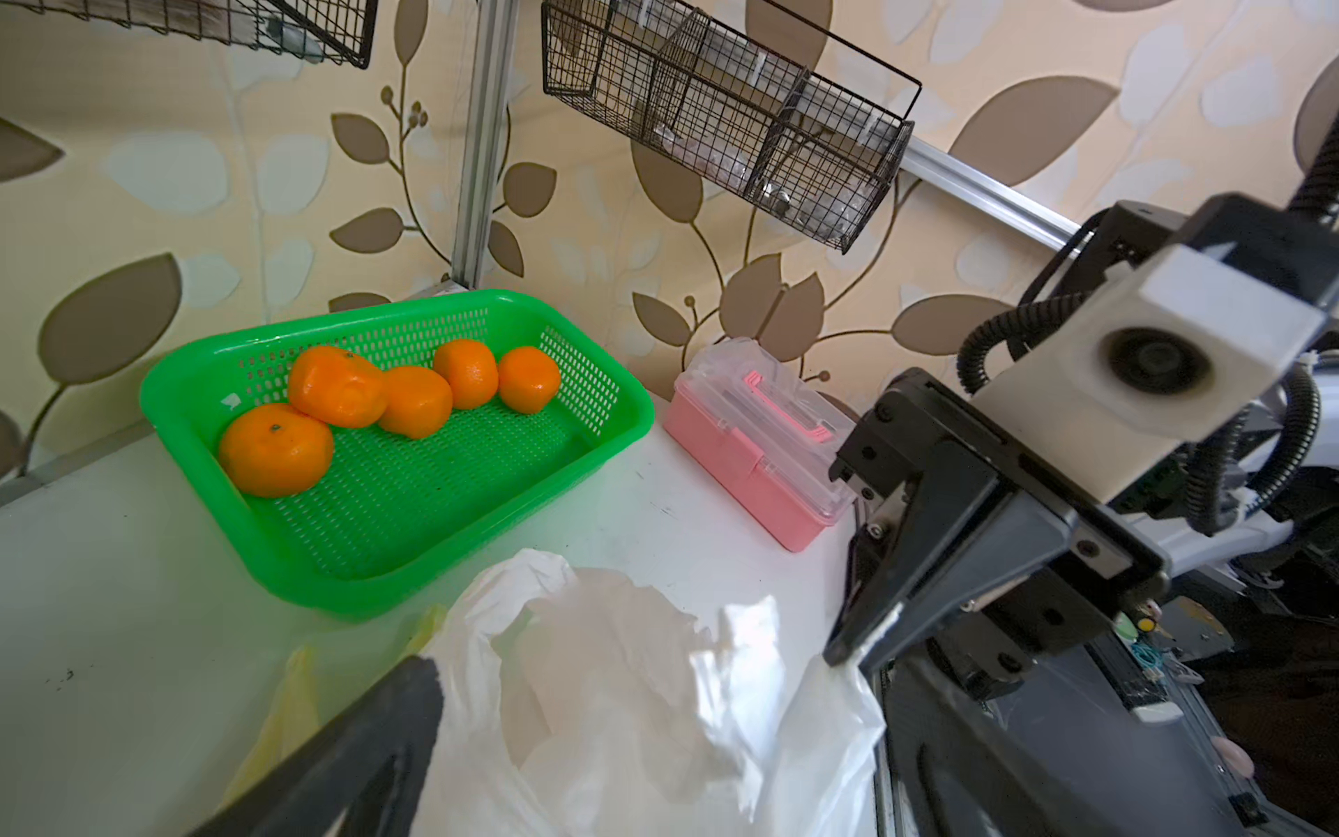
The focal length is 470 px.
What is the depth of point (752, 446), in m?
0.571
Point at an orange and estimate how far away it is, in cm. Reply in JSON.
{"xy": [276, 448], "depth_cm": 37.5}
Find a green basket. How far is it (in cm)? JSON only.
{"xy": [346, 547], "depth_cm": 39.2}
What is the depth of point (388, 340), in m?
0.481
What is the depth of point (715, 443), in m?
0.607
